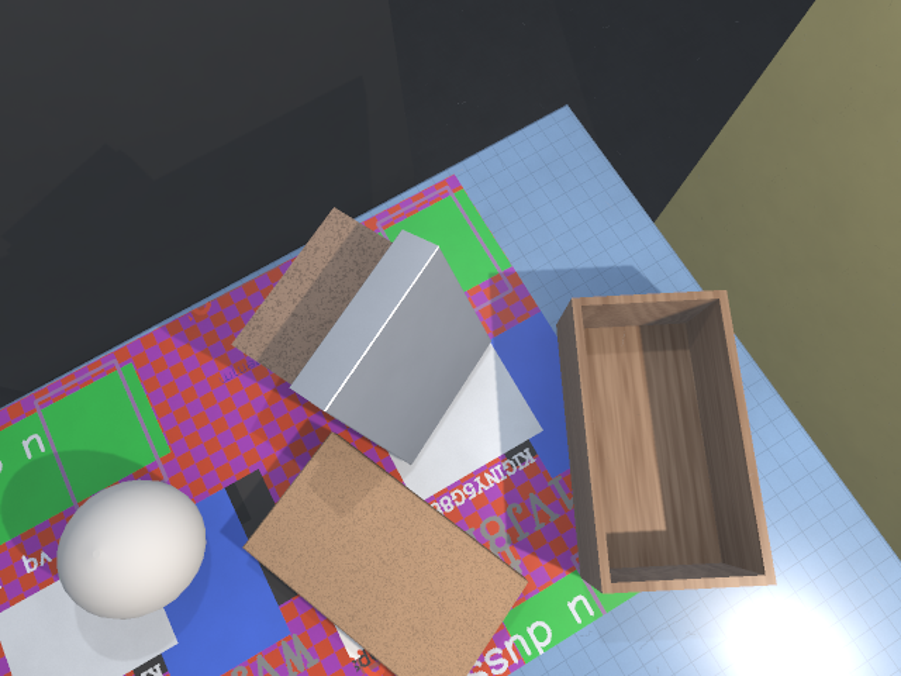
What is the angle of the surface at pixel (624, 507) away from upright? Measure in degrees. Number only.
90
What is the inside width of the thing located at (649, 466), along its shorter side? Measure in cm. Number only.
7
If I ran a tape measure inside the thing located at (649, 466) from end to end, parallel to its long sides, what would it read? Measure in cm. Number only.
14
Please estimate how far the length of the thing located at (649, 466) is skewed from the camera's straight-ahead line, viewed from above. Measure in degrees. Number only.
1
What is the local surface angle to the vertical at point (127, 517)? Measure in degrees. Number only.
56
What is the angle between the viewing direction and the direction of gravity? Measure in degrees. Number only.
14
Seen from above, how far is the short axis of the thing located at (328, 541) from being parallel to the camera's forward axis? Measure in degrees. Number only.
36
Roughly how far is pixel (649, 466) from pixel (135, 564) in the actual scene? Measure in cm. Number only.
27
